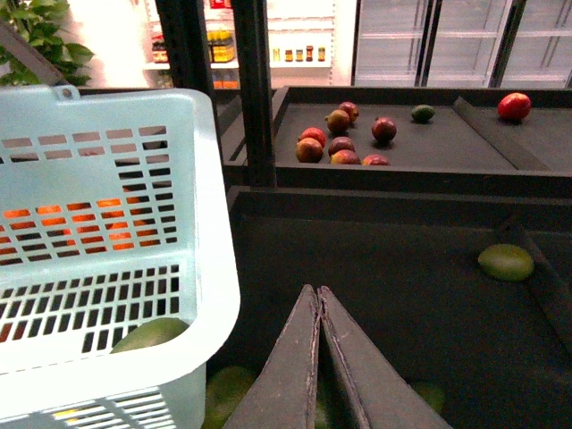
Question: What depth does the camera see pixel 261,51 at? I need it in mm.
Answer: 694mm.

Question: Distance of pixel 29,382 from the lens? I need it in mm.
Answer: 127mm.

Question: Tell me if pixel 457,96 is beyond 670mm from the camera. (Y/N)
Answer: Y.

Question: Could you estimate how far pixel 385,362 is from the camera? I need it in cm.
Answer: 7.1cm.

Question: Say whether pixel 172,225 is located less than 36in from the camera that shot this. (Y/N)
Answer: Y.

